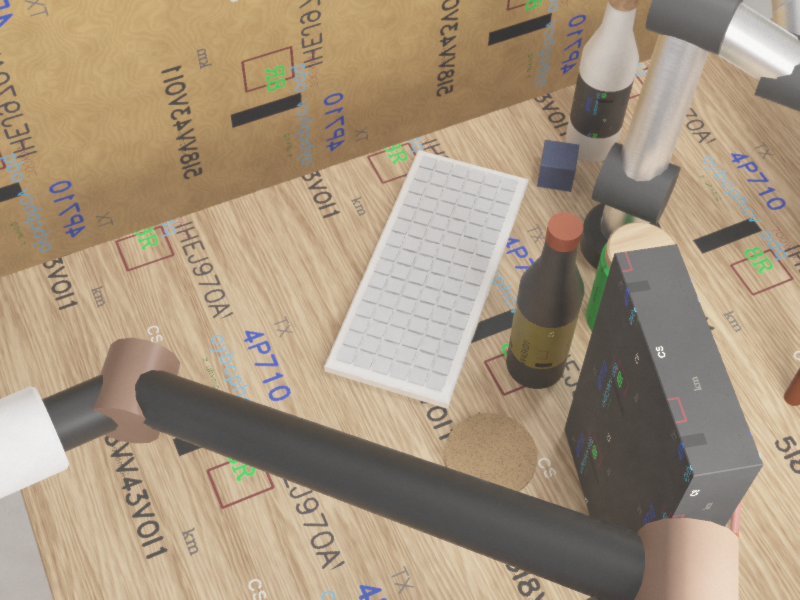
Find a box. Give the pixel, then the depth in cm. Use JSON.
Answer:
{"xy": [657, 403], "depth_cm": 86.0}

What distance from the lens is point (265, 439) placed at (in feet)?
2.82

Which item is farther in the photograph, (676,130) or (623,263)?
(676,130)

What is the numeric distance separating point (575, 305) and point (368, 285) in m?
0.25

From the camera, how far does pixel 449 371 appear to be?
1176 mm

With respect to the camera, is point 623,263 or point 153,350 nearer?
point 623,263

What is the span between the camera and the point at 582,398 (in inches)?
42.12

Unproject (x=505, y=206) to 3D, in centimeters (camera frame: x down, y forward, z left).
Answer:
(-10.2, 128.8, -11.5)

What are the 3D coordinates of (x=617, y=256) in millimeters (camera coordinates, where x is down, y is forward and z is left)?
(-34, 908, -168)

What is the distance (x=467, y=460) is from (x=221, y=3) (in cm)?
62.3

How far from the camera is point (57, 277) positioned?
1.25 meters

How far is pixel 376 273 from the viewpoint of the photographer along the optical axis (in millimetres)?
1240

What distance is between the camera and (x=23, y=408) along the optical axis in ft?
3.00

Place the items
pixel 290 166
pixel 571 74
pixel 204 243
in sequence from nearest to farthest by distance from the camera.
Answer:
pixel 204 243
pixel 290 166
pixel 571 74

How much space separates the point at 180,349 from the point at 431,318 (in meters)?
0.26

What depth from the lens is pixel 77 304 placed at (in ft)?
4.04

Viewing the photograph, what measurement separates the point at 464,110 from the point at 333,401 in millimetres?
701

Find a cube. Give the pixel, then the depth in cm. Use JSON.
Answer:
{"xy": [558, 165], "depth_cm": 129.3}

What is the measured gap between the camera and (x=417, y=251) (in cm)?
125.5
